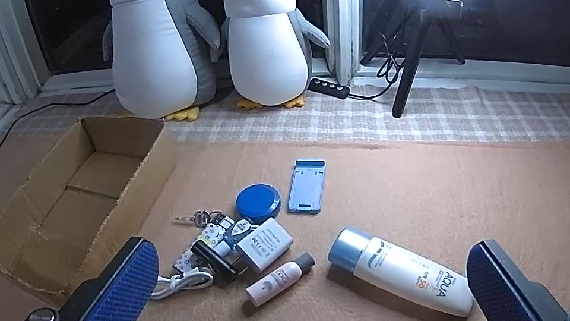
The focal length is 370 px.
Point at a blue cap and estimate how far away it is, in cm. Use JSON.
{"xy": [350, 243], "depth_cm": 33.0}
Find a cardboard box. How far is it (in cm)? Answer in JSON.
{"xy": [93, 189], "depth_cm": 42.4}
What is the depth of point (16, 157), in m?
0.494
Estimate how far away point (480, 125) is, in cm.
50.3
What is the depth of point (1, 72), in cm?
58.4
